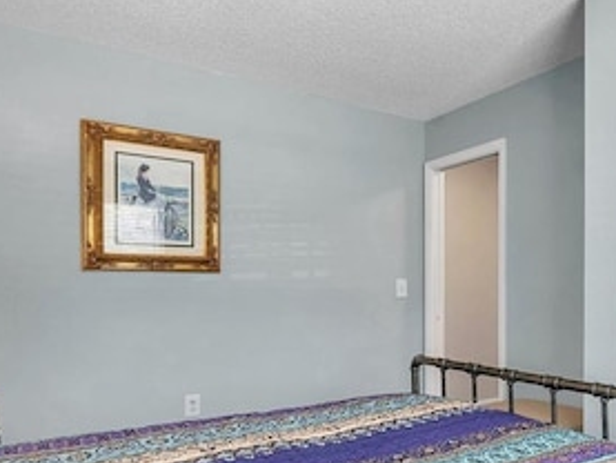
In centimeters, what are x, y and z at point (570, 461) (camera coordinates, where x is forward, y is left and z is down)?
(127, -65, 58)

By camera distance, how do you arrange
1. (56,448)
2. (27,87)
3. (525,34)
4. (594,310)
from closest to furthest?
(56,448) → (594,310) → (525,34) → (27,87)

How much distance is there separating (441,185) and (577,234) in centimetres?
141

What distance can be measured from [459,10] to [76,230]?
2.26 meters

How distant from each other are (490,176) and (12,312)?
3656mm

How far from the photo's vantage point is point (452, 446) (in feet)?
4.88

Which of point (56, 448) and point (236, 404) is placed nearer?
point (56, 448)

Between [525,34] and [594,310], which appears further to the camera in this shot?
[525,34]

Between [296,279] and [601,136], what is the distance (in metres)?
2.18

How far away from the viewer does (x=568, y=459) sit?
4.23 ft

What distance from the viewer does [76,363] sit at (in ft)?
11.0

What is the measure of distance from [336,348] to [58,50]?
2.24 metres

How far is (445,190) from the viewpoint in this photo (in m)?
4.52

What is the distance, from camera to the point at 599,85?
2.27m

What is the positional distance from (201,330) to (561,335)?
2121 millimetres

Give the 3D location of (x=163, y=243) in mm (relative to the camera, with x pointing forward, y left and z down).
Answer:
(3586, 746, 91)

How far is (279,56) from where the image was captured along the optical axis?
3436 mm

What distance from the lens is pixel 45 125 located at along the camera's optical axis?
3.43 metres

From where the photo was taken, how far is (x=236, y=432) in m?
1.82

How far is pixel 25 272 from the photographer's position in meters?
3.33

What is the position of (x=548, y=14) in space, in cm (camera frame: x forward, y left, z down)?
(261, -114, -103)

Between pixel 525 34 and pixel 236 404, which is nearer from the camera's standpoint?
pixel 525 34

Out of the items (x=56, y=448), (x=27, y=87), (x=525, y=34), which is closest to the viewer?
(x=56, y=448)
